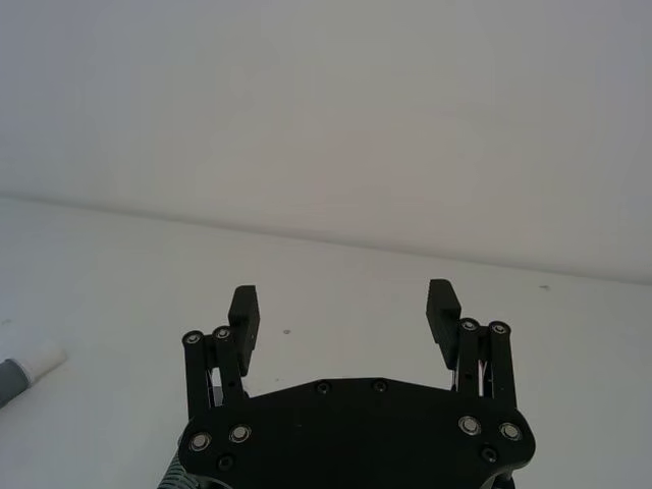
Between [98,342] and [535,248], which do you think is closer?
[98,342]

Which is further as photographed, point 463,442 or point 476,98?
point 476,98

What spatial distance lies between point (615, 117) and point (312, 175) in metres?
0.303

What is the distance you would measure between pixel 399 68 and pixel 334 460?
36.8cm

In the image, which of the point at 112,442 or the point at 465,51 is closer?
the point at 112,442

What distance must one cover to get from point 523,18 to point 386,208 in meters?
0.219

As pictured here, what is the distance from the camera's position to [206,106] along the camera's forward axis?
1.449 ft

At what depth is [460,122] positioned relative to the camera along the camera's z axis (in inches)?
15.68

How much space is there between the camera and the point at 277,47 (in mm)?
394

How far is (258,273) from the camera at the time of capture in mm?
425

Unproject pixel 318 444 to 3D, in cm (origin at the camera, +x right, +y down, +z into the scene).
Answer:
(-0.2, 5.0, 10.0)

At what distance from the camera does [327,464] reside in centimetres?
9.5

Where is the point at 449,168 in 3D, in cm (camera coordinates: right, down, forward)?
(12.9, -8.1, 42.4)

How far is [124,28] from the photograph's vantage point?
41.4cm

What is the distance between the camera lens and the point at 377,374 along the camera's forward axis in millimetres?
318

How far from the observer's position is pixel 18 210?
1.688 ft

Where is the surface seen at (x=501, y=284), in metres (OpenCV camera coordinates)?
(0.185, 0.043, 0.426)

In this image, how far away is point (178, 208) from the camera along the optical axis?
0.518 meters

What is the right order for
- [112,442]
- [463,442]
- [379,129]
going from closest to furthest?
1. [463,442]
2. [112,442]
3. [379,129]

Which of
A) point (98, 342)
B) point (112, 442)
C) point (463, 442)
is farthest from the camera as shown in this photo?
point (98, 342)

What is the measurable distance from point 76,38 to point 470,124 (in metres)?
0.426

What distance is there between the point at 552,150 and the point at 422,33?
17.3 cm

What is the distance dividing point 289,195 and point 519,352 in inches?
11.52
